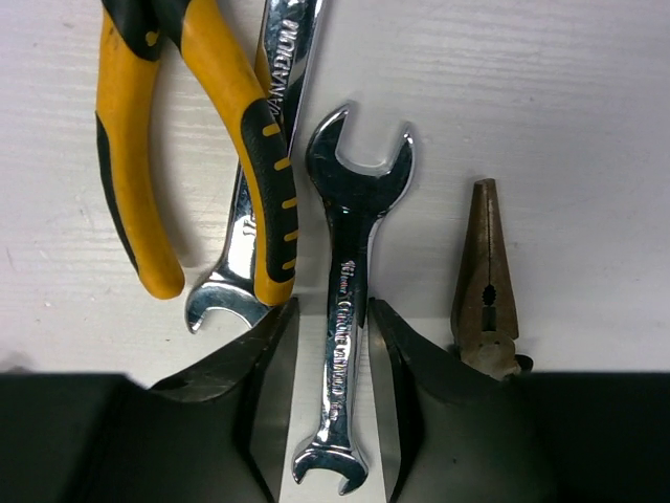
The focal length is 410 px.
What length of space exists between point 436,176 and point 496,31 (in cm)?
4.1

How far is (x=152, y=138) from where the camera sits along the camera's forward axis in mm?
123

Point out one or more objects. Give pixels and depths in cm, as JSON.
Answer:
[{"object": "double-ended wrench", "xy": [351, 241], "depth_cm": 13.2}, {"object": "silver wrench", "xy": [343, 304], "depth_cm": 14.0}, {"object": "table", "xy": [565, 105], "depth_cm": 11.3}]

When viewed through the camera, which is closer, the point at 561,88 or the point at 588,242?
the point at 561,88

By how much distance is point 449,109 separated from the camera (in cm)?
11.5

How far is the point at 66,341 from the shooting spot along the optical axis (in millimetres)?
160

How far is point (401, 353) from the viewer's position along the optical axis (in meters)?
0.091

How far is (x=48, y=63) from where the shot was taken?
4.49 inches

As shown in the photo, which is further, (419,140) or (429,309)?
(429,309)

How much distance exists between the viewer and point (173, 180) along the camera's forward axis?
12.8 cm

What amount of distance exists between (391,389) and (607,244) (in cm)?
9.6

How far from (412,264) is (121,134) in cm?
9.5

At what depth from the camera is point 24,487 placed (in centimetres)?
2.9

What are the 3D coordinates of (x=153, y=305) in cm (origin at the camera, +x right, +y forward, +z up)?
(-6.5, 15.0, -2.0)

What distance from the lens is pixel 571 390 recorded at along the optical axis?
0.107ft

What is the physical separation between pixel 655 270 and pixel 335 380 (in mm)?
116

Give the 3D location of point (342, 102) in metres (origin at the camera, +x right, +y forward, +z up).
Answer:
(0.003, 0.116, 0.042)

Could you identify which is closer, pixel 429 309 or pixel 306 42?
pixel 306 42
